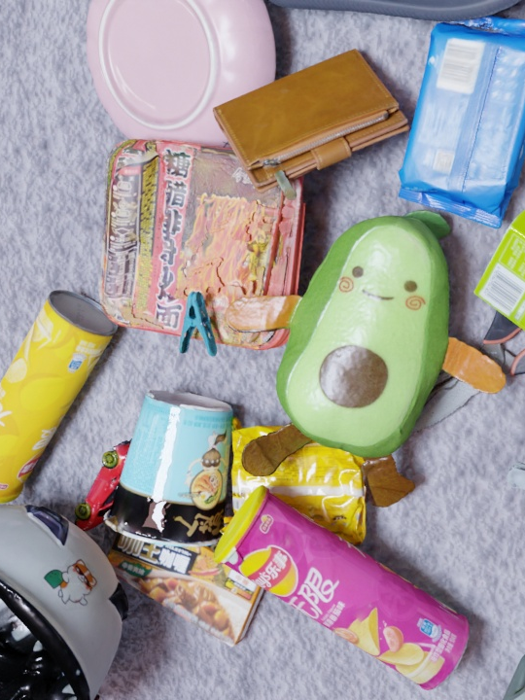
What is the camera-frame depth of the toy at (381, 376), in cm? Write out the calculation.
Opposite edges: (381, 216), (379, 506)
Real size across the view ~ 23.0 cm
Size in the image = sqrt((381 - 379)**2 + (506 - 216)**2) = 290 px
Focal length ~ 890 px
Distance from the camera = focal length * real size / size in the image = 890 * 23.0 / 290 = 70.6 cm
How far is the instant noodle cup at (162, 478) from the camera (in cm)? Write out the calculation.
Opposite edges: (194, 394), (159, 544)
Real size across the view ~ 13.7 cm
Size in the image = sqrt((194 - 159)**2 + (544 - 394)**2) = 154 px
Distance from the camera = focal length * real size / size in the image = 890 * 13.7 / 154 = 79.2 cm
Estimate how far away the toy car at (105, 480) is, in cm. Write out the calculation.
Opposite edges: (127, 440), (82, 529)
Real size across the view ~ 9.5 cm
Size in the image = sqrt((127 - 82)**2 + (529 - 440)**2) = 100 px
Distance from the camera = focal length * real size / size in the image = 890 * 9.5 / 100 = 84.5 cm
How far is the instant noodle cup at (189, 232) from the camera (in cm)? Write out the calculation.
Opposite edges: (220, 149), (220, 344)
Real size across the view ~ 16.8 cm
Size in the image = 344 - 149 = 195 px
Distance from the camera = focal length * real size / size in the image = 890 * 16.8 / 195 = 76.7 cm
